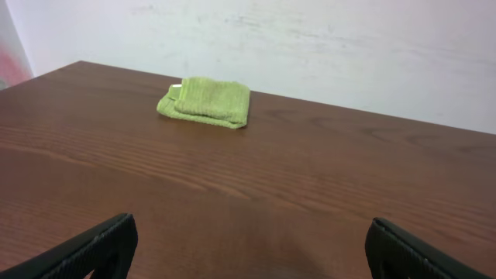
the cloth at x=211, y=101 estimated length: 0.159 meters
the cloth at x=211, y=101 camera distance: 0.481 meters
